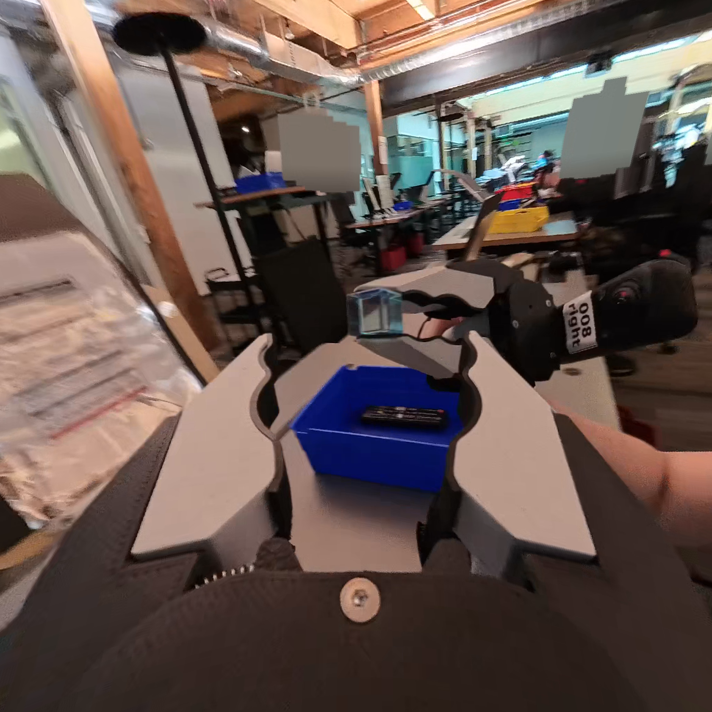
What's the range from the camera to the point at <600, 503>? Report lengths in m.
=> ~0.064m.
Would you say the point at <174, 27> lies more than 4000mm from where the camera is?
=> Nope.
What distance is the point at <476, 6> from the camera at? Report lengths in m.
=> ~4.572m.
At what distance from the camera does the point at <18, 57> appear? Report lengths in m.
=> ~3.073m.
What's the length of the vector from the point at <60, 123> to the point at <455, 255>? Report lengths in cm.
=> ~450.8cm.
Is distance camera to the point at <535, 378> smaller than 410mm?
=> Yep.
